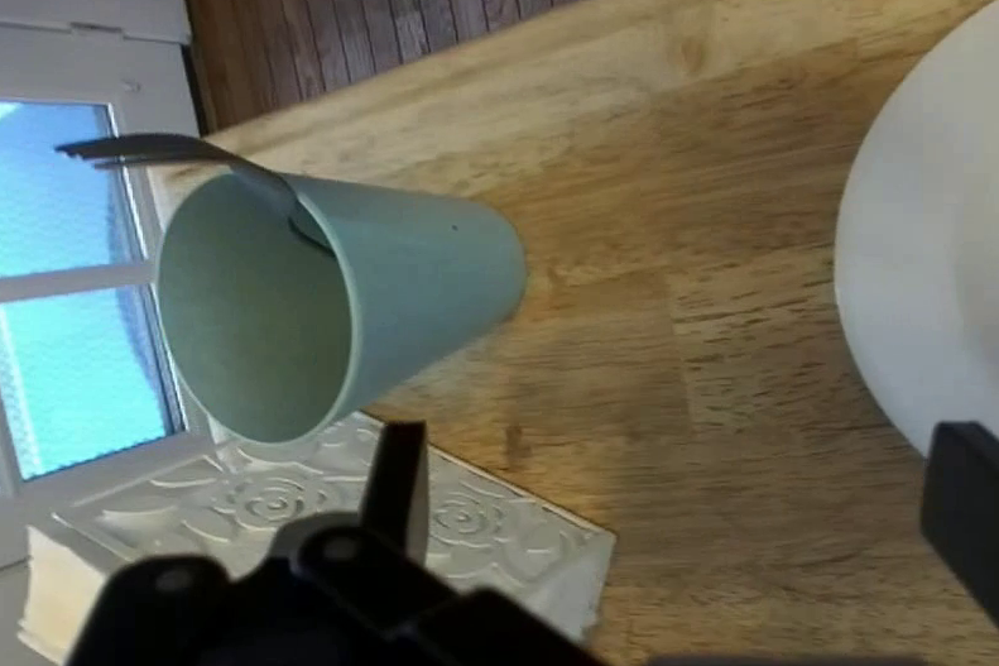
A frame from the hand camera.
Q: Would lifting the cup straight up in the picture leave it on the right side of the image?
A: No.
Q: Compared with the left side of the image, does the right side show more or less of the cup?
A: Less.
